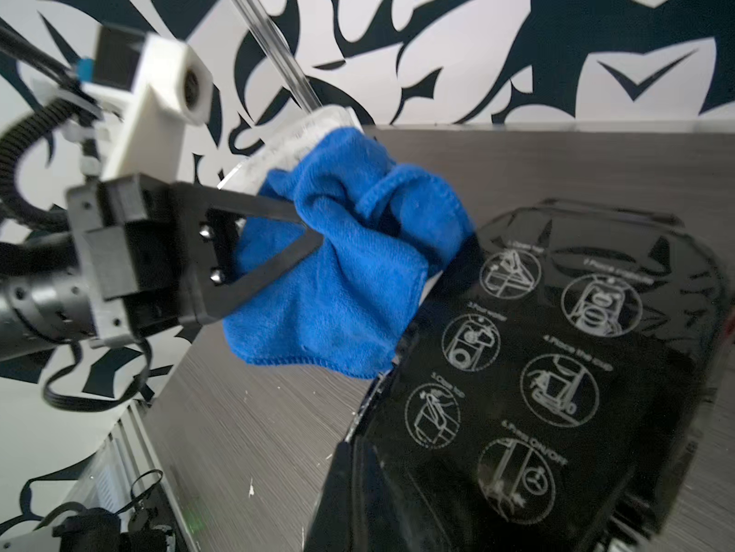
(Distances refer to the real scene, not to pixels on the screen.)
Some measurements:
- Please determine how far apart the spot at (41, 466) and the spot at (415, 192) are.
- 842 millimetres.
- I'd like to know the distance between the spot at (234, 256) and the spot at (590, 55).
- 466 millimetres.
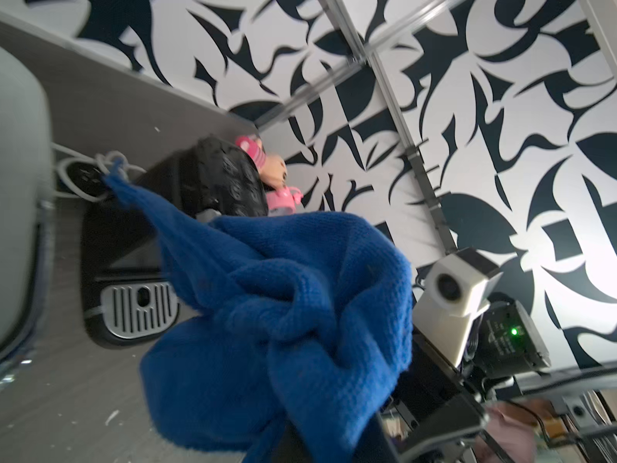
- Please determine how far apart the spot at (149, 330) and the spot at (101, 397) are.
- 80 millimetres.
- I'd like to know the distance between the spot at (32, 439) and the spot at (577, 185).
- 1071 millimetres.
